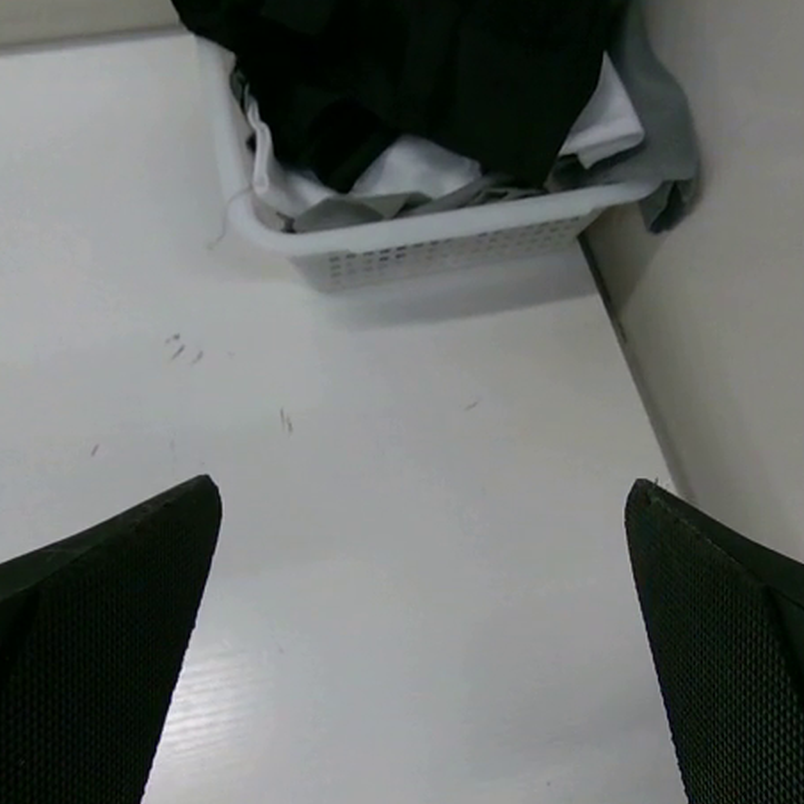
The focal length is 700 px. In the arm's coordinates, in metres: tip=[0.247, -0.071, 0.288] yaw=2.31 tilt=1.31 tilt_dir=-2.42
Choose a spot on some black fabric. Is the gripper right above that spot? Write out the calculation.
Black fabric: pixel (481, 68)
Going straight down, the gripper lands at: (414, 640)
Gap right in the image: about 0.028 m
Gap up in the image: about 0.275 m
Image right, in the arm's axes = (cos(yaw), sin(yaw)) = (cos(2.31), sin(2.31)) = (-0.674, 0.739)
Image up, in the arm's axes = (-sin(yaw), cos(yaw)) = (-0.739, -0.674)
Move = gap right * image right + gap up * image up = 0.028 * (-0.674, 0.739) + 0.275 * (-0.739, -0.674) = (-0.222, -0.165) m
New position = tip + move = (0.247, -0.071) + (-0.222, -0.165) = (0.025, -0.236) m
Length of the move = sqrt((-0.222)^2 + (-0.165)^2) = 0.277 m
Lined up (within 0.02 m)? 0.277 >= 0.02, so no
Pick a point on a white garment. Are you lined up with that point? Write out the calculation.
White garment: pixel (607, 130)
Going straight down, the gripper lands at: (414, 640)
Gap right in the image: about 0.103 m
Gap up in the image: about 0.262 m
Image right, in the arm's axes = (cos(yaw), sin(yaw)) = (cos(2.31), sin(2.31)) = (-0.674, 0.739)
Image up, in the arm's axes = (-sin(yaw), cos(yaw)) = (-0.739, -0.674)
Move = gap right * image right + gap up * image up = 0.103 * (-0.674, 0.739) + 0.262 * (-0.739, -0.674) = (-0.263, -0.100) m
New position = tip + move = (0.247, -0.071) + (-0.263, -0.100) = (-0.016, -0.171) m
Length of the move = sqrt((-0.263)^2 + (-0.100)^2) = 0.281 m
Lined up (within 0.02 m)? 0.281 >= 0.02, so no
